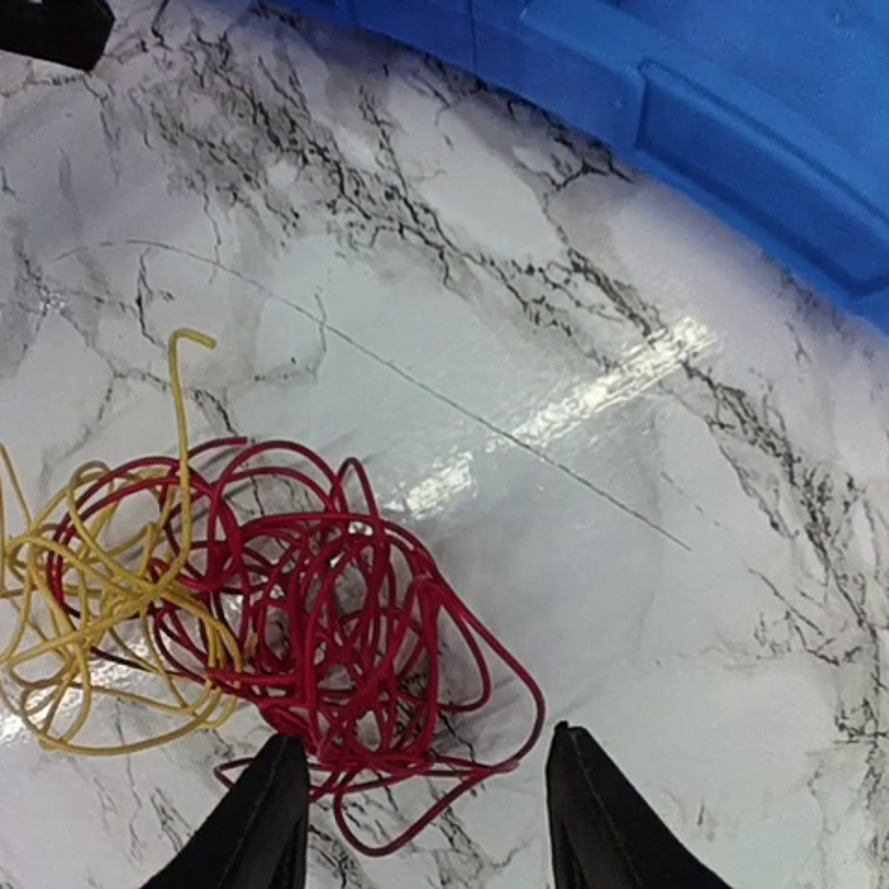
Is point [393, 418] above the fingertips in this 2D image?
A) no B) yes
B) yes
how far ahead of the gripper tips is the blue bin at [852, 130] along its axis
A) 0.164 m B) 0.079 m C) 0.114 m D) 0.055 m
C) 0.114 m
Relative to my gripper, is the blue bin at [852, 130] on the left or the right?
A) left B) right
B) right
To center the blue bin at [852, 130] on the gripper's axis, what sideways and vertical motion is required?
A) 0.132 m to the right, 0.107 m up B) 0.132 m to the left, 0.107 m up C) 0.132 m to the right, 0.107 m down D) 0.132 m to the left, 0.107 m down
A) 0.132 m to the right, 0.107 m up
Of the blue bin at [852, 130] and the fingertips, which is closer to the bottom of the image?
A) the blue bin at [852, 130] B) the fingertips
B) the fingertips
